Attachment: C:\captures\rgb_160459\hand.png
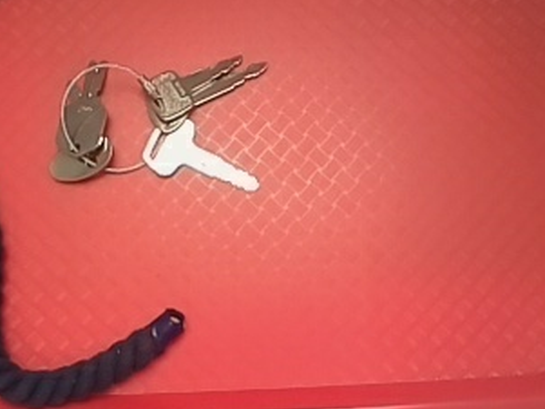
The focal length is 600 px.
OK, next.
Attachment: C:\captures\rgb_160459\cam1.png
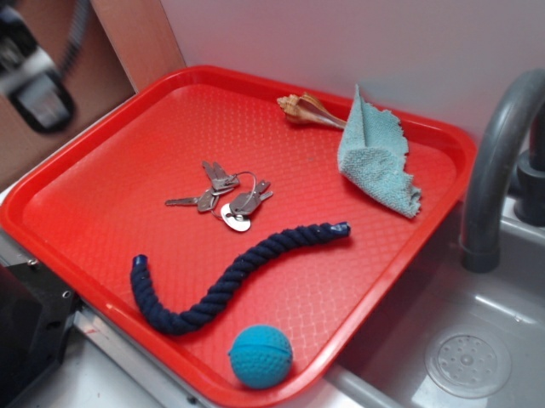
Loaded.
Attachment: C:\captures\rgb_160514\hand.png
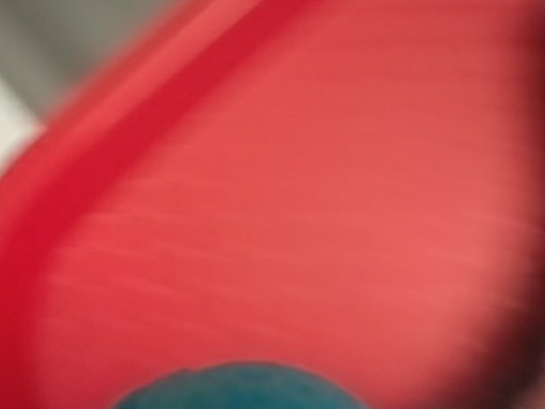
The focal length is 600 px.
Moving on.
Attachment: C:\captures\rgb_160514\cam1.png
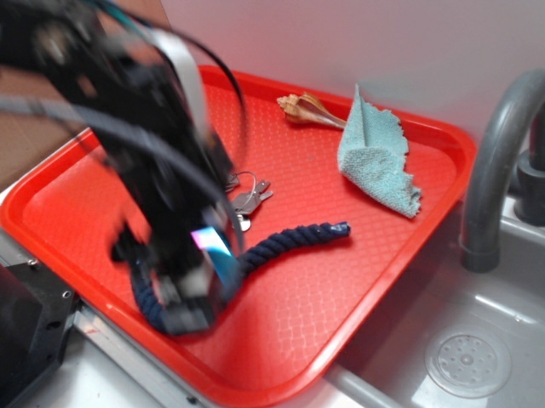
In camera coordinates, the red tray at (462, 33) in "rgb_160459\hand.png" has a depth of 30.2 cm.
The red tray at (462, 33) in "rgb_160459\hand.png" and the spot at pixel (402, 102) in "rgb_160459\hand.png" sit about 4.6 cm from each other.
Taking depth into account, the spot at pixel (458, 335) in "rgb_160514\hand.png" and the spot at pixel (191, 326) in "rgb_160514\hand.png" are 5.4 cm apart.
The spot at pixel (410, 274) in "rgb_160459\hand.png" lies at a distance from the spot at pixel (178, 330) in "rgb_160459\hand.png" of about 11.0 cm.
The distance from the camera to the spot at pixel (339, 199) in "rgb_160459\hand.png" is 28.4 cm.
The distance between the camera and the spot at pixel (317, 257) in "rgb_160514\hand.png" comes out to 12.3 cm.
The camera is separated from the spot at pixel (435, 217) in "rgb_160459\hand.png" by 28.6 cm.
